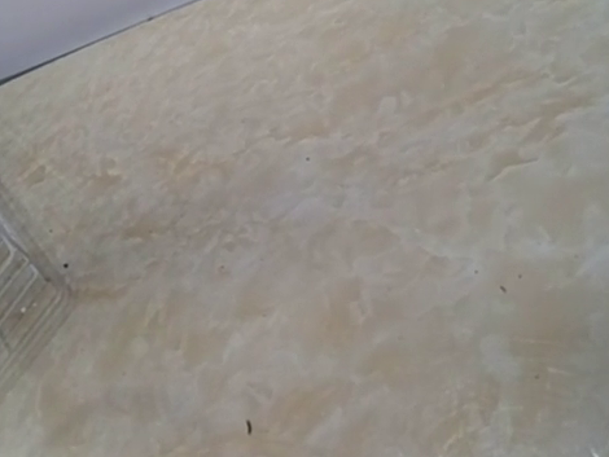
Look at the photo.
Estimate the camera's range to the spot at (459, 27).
Estimated at 41.3 centimetres.
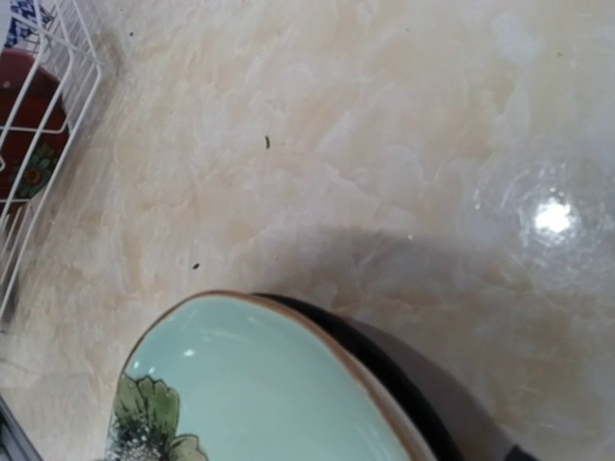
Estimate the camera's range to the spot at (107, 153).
Estimated at 39.4 centimetres.
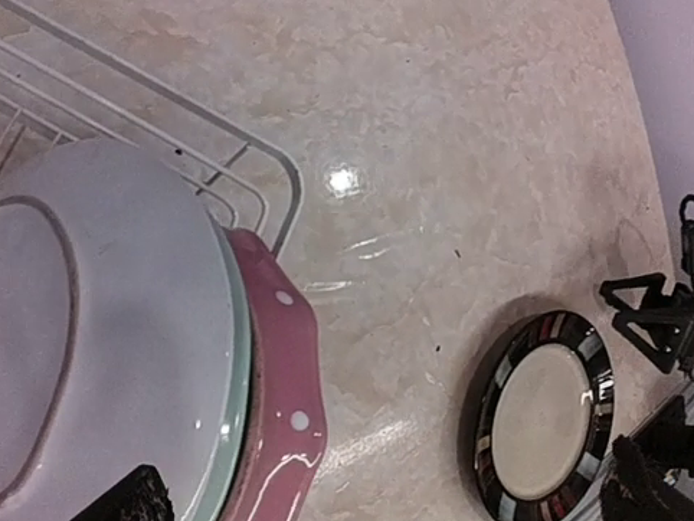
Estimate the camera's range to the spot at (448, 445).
Estimated at 41.1 centimetres.
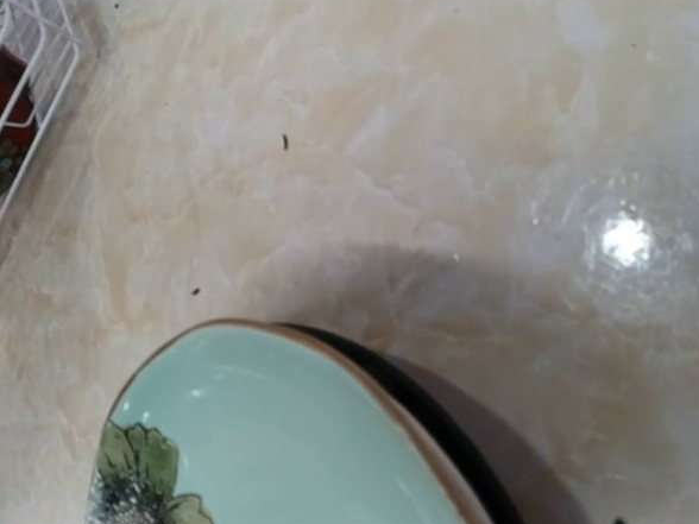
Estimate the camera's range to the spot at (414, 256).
Estimated at 20.7 centimetres.
